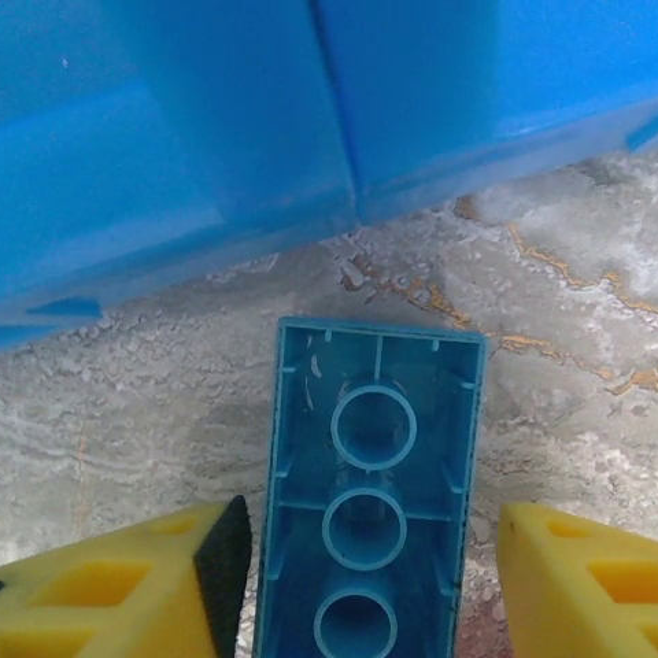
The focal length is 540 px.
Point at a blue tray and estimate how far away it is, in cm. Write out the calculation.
Location: (377, 403)
Edges: (269, 486), (467, 502)
Size in the image = sqrt((467 - 269)^2 + (502 - 486)^2) = 199 px
True size ≈ 3.0 cm
Distance from the camera = focal length * true size / size in the image = 540 * 3.0 / 199 = 8.1 cm
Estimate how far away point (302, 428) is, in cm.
8.9
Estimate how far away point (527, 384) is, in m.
0.104
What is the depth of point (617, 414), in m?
0.104
